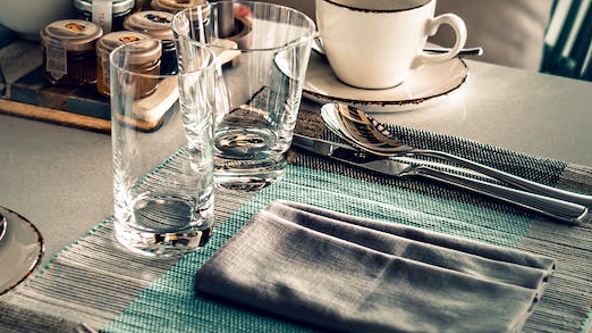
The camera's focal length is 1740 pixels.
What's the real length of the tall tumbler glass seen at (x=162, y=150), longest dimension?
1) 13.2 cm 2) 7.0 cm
1)
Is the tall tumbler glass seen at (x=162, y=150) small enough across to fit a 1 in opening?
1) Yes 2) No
2)
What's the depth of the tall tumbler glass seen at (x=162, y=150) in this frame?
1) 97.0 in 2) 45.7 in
2)
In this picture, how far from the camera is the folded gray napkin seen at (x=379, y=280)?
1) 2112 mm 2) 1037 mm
2)
